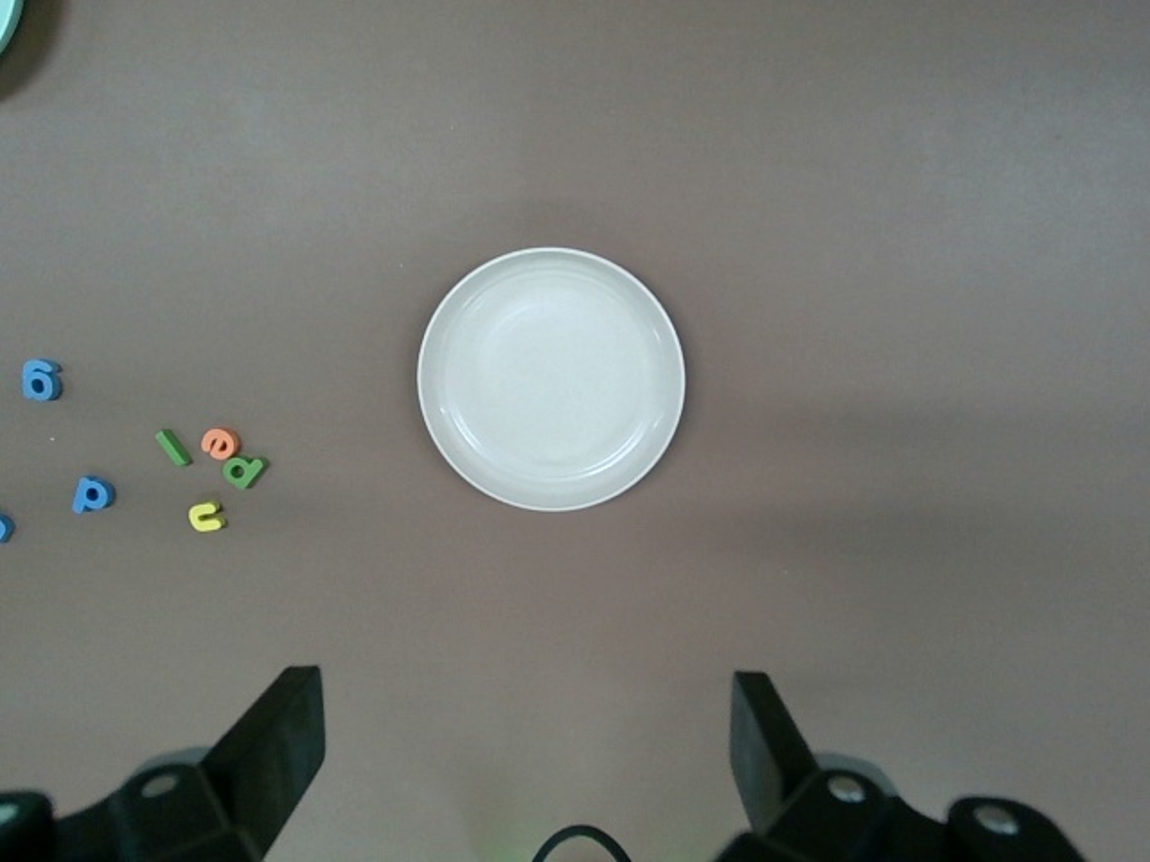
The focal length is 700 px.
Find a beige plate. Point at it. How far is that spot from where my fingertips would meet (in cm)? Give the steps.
Where the fingertips would meet: pixel (533, 686), depth ≈ 16.4 cm
Beige plate: pixel (552, 379), depth ≈ 53.8 cm
Forward = object depth - fingertip depth = 53.8 - 16.4 = 37.4 cm
Right of the fingertips ≈ -1.0 cm
Down from the fingertips ≈ -10.1 cm
Total distance = √(forward² + right² + down²) = √(37.4² + (-1.0)² + (-10.1)²) = 38.8 cm
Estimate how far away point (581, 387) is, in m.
0.538
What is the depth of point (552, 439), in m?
0.549
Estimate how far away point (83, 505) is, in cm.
57.0
